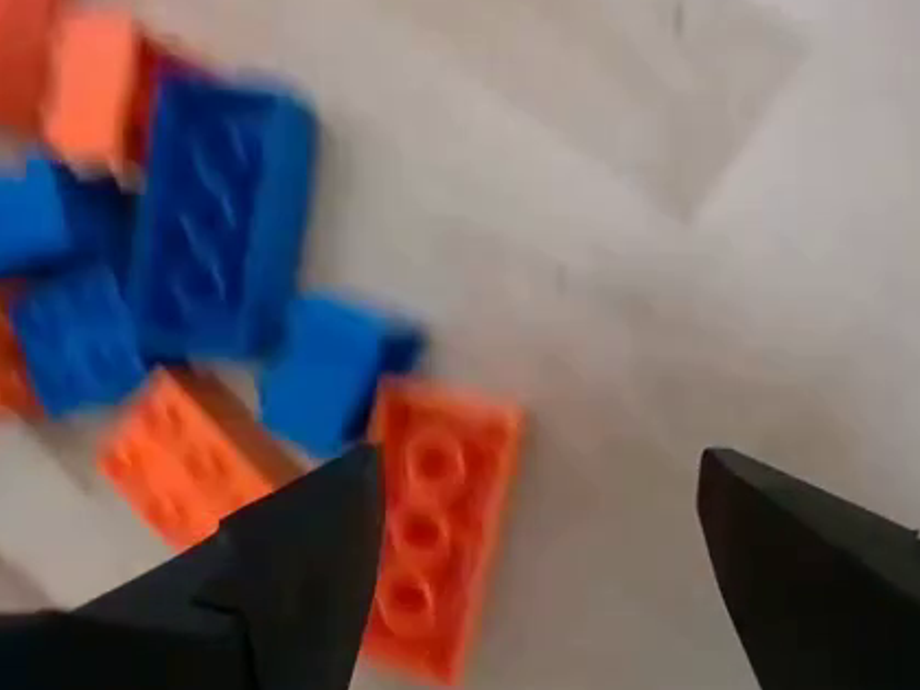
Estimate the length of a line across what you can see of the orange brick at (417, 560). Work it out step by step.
Actual span ≈ 6.7 cm
Edges: (393, 671), (456, 389)
Span in pixels = √((456 − 393)² + (671 − 389)²) = 289 px
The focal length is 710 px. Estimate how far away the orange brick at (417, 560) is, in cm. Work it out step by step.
Depth = focal length × actual span ÷ span in pixels = 710 × 6.7 ÷ 289 = 16.5 cm
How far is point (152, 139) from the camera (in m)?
0.166
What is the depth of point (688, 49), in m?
0.165
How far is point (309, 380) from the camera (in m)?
0.156
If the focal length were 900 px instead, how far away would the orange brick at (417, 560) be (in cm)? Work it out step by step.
Depth = focal length × actual span ÷ span in pixels = 900 × 6.7 ÷ 289 = 20.9 cm
